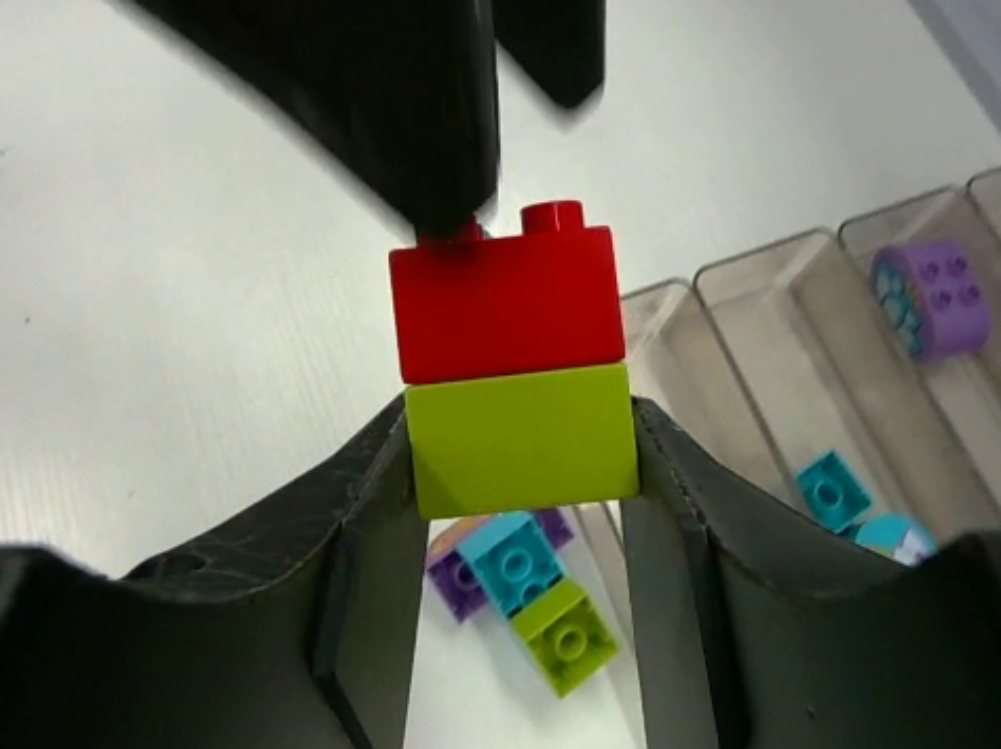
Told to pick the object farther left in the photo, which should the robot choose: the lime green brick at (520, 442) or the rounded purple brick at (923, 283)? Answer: The lime green brick
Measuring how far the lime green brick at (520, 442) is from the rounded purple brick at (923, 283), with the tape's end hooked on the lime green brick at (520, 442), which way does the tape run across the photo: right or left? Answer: Right
